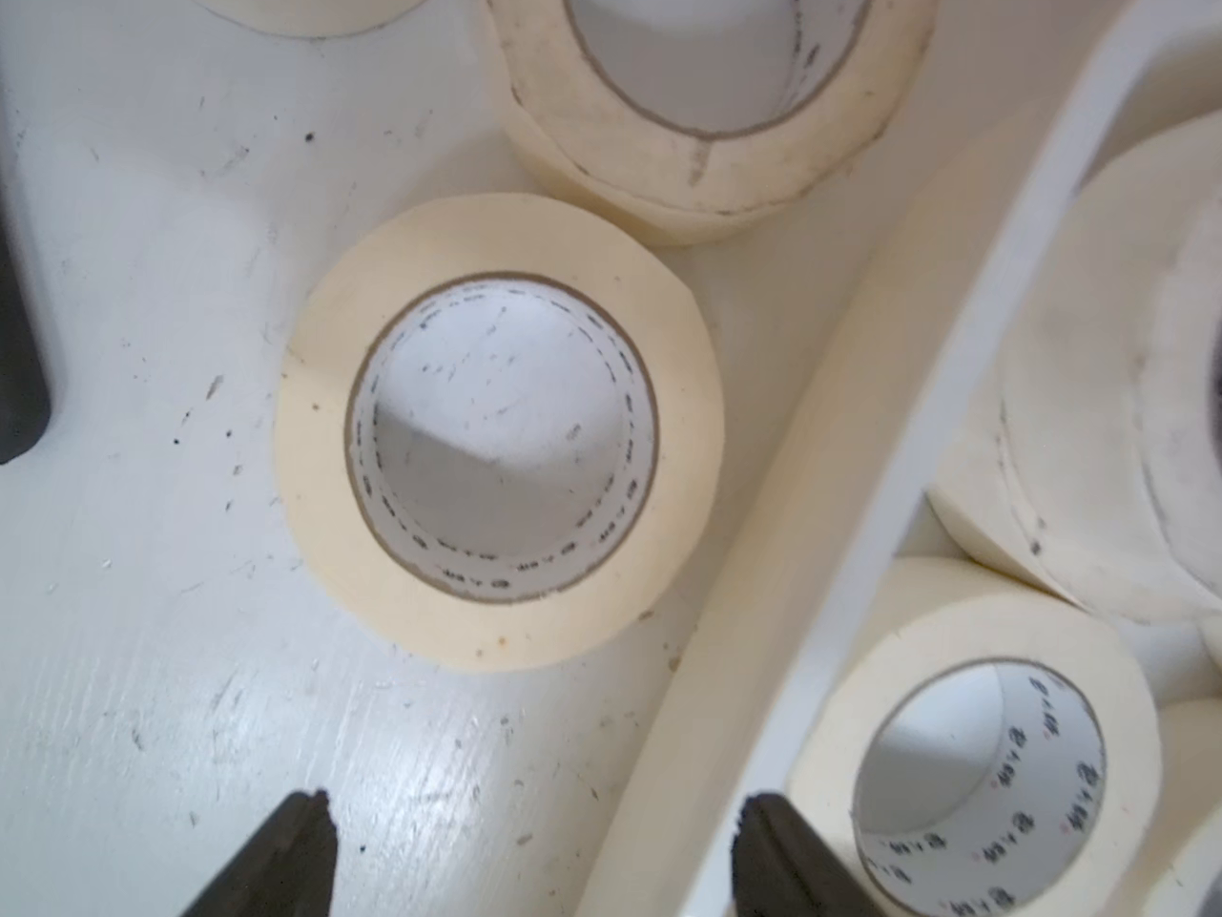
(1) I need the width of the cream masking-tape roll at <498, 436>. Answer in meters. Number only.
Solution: 0.115
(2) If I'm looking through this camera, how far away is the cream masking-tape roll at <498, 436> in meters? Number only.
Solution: 0.200
